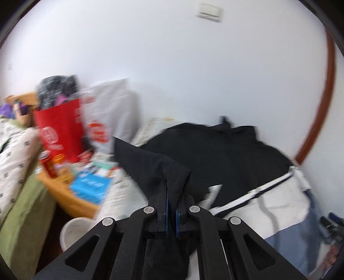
Estimate the real-world distance between the orange wooden tabletop @ x=64, y=187 and point x=67, y=192. Report lengths in inches.
That's roughly 1.1 inches.
How much farther off is point x=89, y=148 than the orange wooden tabletop @ x=64, y=187 in inches?
By about 5.8 inches.
Find the depth of point x=67, y=192. Report lengths in inches.
Somewhere near 15.0 inches.
depth from camera for point x=231, y=255
Report lengths in inches.
Estimated at 1.8 inches.
How far from point x=77, y=124 is point x=231, y=255 in inches?
approx 24.6 inches
